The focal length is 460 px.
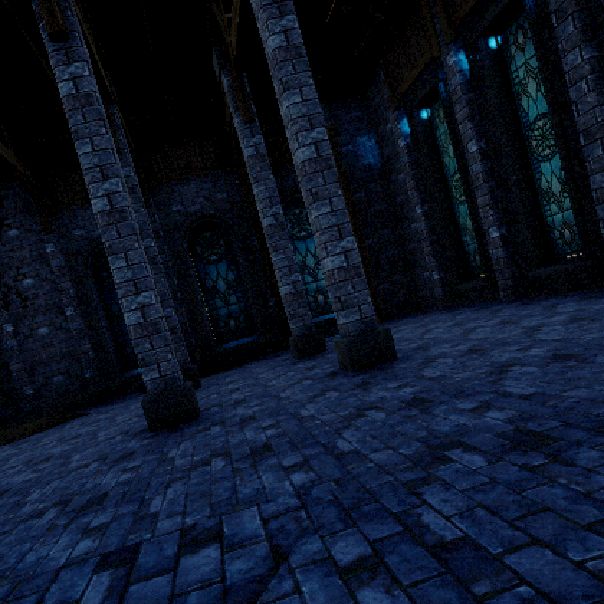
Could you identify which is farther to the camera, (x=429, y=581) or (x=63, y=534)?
(x=63, y=534)

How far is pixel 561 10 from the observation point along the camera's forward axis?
8.20 m

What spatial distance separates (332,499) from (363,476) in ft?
1.03

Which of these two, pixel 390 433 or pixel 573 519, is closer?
pixel 573 519

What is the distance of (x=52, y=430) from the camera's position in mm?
9646

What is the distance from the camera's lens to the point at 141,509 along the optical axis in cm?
318

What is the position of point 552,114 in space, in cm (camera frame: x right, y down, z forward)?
(435, -323, 898)

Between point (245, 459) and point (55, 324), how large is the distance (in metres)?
11.6

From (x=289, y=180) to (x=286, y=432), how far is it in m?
11.6

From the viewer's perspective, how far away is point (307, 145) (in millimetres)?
6992

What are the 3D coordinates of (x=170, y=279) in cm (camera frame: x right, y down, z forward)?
(-407, -64, 1386)

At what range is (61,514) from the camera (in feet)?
11.6

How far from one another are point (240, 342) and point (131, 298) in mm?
7758

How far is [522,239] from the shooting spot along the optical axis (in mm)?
10559

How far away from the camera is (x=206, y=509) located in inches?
114

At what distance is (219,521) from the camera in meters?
2.73

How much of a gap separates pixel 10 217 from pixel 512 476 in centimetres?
1486

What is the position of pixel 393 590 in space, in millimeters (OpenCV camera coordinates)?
(340, 1091, 1671)

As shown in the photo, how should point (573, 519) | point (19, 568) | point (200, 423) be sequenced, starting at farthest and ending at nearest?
1. point (200, 423)
2. point (19, 568)
3. point (573, 519)

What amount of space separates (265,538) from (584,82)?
867 centimetres

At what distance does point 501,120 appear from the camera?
10.3 metres

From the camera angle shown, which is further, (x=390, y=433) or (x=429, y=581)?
(x=390, y=433)

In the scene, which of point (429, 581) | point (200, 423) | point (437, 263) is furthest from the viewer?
point (437, 263)
